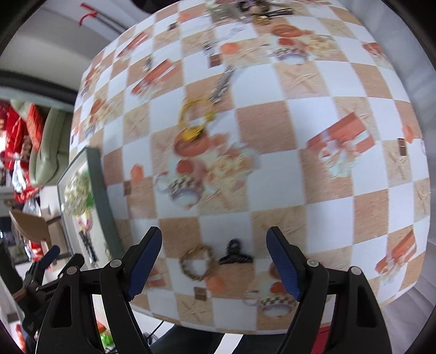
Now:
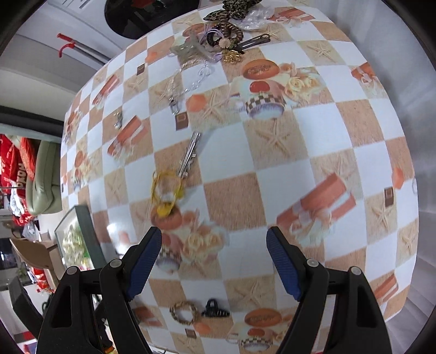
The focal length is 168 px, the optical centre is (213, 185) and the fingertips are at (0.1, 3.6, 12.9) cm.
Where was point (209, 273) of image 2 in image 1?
[235, 204]
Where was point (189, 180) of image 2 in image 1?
[221, 106]
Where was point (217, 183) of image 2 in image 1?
[249, 108]
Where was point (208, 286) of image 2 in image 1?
[232, 221]
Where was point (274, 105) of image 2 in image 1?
[299, 55]
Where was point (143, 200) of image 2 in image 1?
[167, 129]
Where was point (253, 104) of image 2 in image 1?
[281, 52]
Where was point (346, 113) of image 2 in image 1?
[359, 71]
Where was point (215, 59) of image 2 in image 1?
[246, 20]
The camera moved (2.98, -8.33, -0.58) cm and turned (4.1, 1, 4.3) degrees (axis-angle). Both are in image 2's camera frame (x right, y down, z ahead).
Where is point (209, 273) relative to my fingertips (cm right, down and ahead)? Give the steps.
Match in image 1: (235, 204)
Lens distortion: too large to triangulate
Depth by eye ≈ 20.4 cm
Right of the camera ≈ -0.6 cm
Down from the camera ≈ 11.7 cm
Offset = (right, down, depth) - fingertips = (-0.6, 11.7, 20.4) - (0.1, 3.6, 12.9) = (-0.7, 8.1, 7.5) cm
If I closed now, would that point be between the fingertips? no
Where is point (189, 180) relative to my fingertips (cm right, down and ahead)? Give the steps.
Match in image 1: (221, 106)
Lens distortion: too large to triangulate
Depth by eye ≈ 21.6 cm
Right of the camera = (x - centre x) · depth / focal length = (189 - 213) · 21.6 / 168 = -3.1 cm
Down from the camera = (y - centre y) · depth / focal length = (180 - 185) · 21.6 / 168 = -0.6 cm
Offset = (right, down, depth) - fingertips = (-3.1, -0.6, 21.6) - (0.1, 3.6, 12.9) = (-3.2, -4.2, 8.7) cm
If I closed now, would that point be between the fingertips? no
